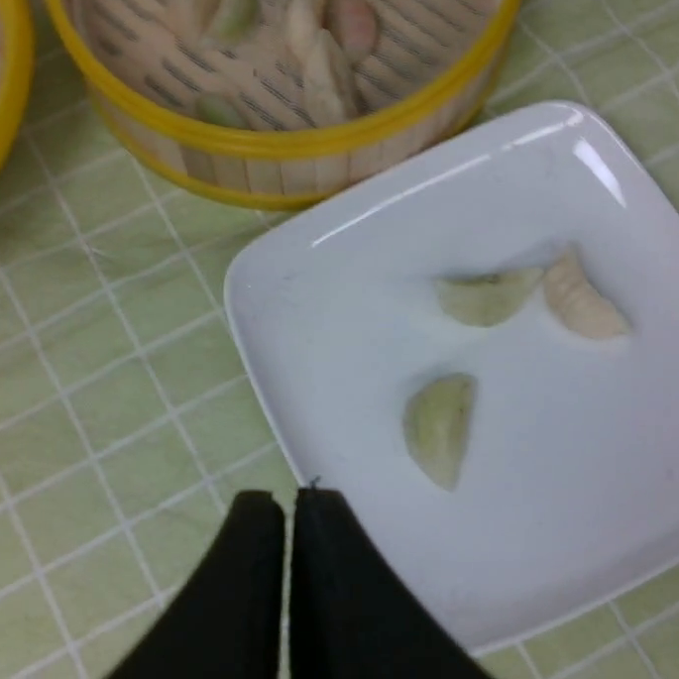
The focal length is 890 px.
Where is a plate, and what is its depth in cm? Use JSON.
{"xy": [643, 432], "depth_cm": 44.4}
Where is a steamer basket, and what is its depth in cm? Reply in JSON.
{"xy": [278, 167], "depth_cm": 45.5}
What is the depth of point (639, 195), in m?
0.472
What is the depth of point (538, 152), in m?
0.487
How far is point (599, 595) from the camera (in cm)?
41.3
